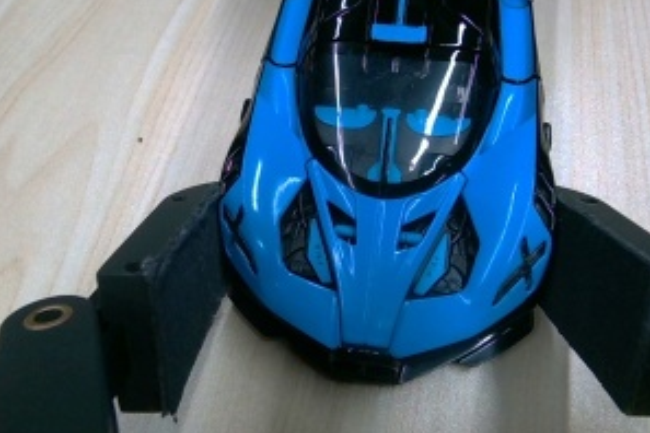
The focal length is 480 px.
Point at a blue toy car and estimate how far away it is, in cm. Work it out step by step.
Location: (388, 204)
Opposite edges: (230, 151), (546, 151)
Apparent span = 546 - 230 = 316 px
True span ~ 5.8 cm
Depth = focal length * true span / apparent span = 480 * 5.8 / 316 = 8.8 cm
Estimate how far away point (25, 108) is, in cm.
14.1
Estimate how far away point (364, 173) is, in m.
0.09
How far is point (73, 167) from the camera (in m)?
0.13
